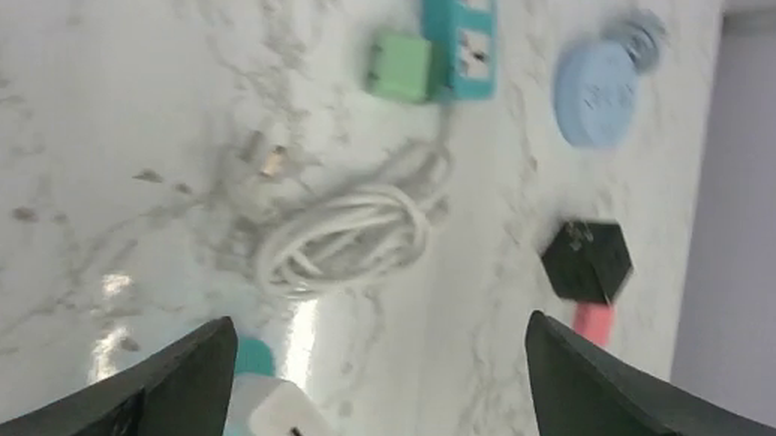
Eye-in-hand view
1. Working right-to-left across the frame, which of the green plug seen at <405, 72> and the white USB charger block seen at <282, 435> gets handled last, the white USB charger block seen at <282, 435> or the green plug seen at <405, 72>?
the white USB charger block
2. If the picture were mirrored vertically, on which side of the green plug seen at <405, 72> would the white USB charger block seen at <282, 435> show up, right or left?
left
3. Picture a shutter sliding down over the image from the top. Which gets covered first: the white USB charger block seen at <282, 435> or the green plug seen at <405, 72>?
the green plug
4. A curtain is lowered over the photo from its top edge. Which of the white USB charger block seen at <282, 435> or the green plug seen at <405, 72> gets covered first?
the green plug
